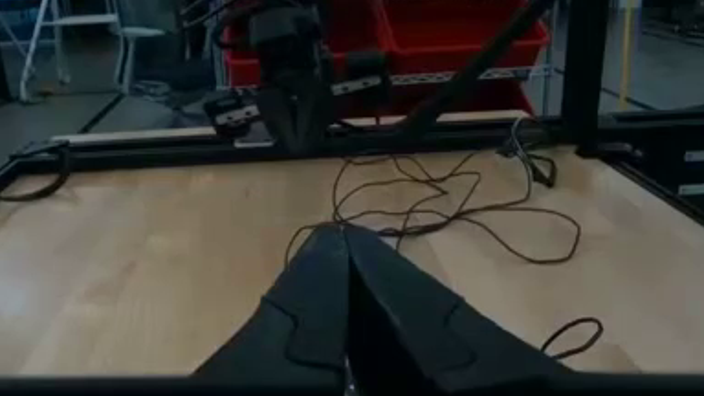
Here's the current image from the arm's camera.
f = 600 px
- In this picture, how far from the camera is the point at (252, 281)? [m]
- Somewhere near 0.500 metres.
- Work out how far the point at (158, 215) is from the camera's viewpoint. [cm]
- Maybe 62.2 centimetres.
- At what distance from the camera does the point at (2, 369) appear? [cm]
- About 39.1 centimetres from the camera.
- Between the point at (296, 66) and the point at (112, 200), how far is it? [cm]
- I get 27.4 centimetres.
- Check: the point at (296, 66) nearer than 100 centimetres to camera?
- Yes
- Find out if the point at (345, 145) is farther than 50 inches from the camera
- No
